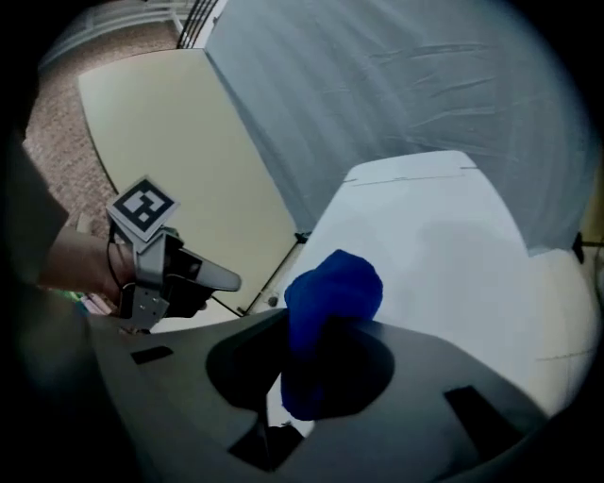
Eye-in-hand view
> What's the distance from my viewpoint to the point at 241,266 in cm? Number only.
82.3
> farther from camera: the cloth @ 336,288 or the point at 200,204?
point at 200,204
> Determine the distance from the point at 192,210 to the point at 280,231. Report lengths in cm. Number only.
60.6
